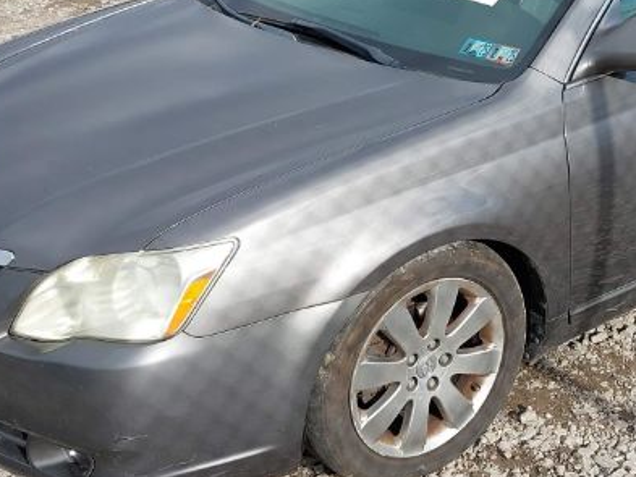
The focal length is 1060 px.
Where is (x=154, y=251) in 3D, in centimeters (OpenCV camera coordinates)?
(-37, 3, 251)

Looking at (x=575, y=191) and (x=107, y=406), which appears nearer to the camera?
(x=107, y=406)

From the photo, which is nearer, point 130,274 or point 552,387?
point 130,274

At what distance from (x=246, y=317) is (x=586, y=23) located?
131cm

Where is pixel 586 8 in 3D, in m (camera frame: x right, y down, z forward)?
(0.77, -0.66, 2.99)

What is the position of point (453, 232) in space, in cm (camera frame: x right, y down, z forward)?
(35, -2, 273)

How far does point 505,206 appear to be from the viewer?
2815mm

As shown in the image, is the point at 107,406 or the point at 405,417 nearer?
the point at 107,406

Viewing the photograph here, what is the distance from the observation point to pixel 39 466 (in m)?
2.65

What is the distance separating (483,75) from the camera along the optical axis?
2967 mm

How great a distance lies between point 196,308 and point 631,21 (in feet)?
4.69

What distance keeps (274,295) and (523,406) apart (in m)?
1.18

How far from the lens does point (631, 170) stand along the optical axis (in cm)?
307

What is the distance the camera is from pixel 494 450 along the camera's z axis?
10.4ft

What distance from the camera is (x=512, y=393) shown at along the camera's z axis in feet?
11.2

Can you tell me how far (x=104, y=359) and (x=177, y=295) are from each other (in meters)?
0.21

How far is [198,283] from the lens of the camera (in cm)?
248

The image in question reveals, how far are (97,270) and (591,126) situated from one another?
140 centimetres

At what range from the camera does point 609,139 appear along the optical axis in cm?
300

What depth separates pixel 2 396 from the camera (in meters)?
2.61

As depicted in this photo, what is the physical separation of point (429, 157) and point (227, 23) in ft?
3.80
